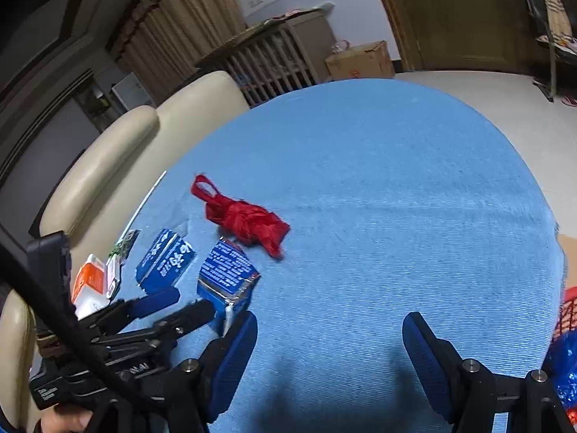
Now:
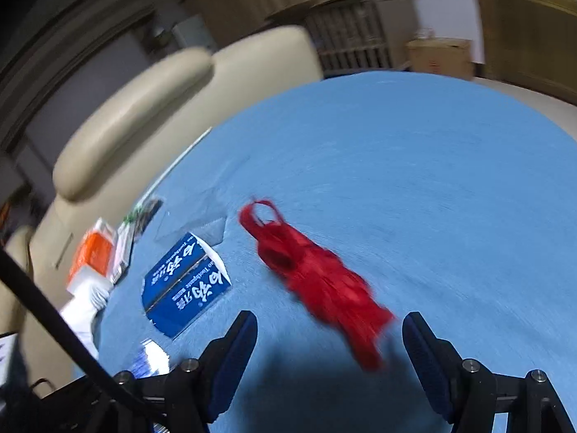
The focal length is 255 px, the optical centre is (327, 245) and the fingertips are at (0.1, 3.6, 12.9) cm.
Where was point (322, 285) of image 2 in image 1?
[240, 216]
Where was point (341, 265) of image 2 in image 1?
[250, 206]
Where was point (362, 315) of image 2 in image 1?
[261, 223]
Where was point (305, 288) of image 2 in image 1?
[232, 223]
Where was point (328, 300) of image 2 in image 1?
[244, 224]
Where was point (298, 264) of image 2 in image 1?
[226, 210]
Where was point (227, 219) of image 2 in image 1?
[189, 220]
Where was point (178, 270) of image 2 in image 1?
[159, 250]
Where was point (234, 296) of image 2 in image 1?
[198, 258]
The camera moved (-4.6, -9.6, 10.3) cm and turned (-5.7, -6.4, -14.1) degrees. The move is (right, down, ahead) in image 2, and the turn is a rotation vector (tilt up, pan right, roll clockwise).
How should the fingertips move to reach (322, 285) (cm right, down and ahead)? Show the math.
Match in image 1: (240, 216)
Lens distortion: small
With the camera's turn undone = (240, 216) rotated by (5.7, 6.4, 14.1) degrees = (282, 175)
Shift in y = 175 - 285 = -110 px
Pixels from centre = 175 - 245 = -70 px
Depth = (focal length * move down - pixels from centre * move ahead) / shift = (255 * (-9.6) - (-70) * 10.3) / (-110) = (-2448 - (-721)) / (-110) = -1727 / (-110) = 15.7 cm
Right of the camera = (x - centre x) * depth / focal length = (322 - 327) * 15.7 / 255 = -0.3 cm
Down from the camera = (y - centre y) * depth / focal length = (285 - 245) * 15.7 / 255 = 2.5 cm
From the fingertips = (right, down, depth) - fingertips = (-0.3, 2.5, 15.7) - (0.1, 3.6, 12.9) = (-0.4, -1.1, 2.8) cm
If I closed now, would that point be between the fingertips? no
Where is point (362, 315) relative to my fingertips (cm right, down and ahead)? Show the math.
Match in image 1: (261, 223)
Lens distortion: small
With the camera's turn undone = (261, 223) rotated by (5.7, 6.4, 14.1) degrees = (300, 186)
Shift in y = 186 - 315 = -129 px
Pixels from centre = 186 - 245 = -59 px
Depth = (focal length * move down - pixels from centre * move ahead) / shift = (255 * (-9.6) - (-59) * 10.3) / (-129) = (-2448 - (-607.7)) / (-129) = -1840.3 / (-129) = 14.3 cm
Right of the camera = (x - centre x) * depth / focal length = (362 - 327) * 14.3 / 255 = 2.0 cm
Down from the camera = (y - centre y) * depth / focal length = (315 - 245) * 14.3 / 255 = 3.9 cm
From the fingertips = (right, down, depth) - fingertips = (2.0, 3.9, 14.3) - (0.1, 3.6, 12.9) = (1.9, 0.3, 1.4) cm
If I closed now, would that point be between the fingertips? maybe
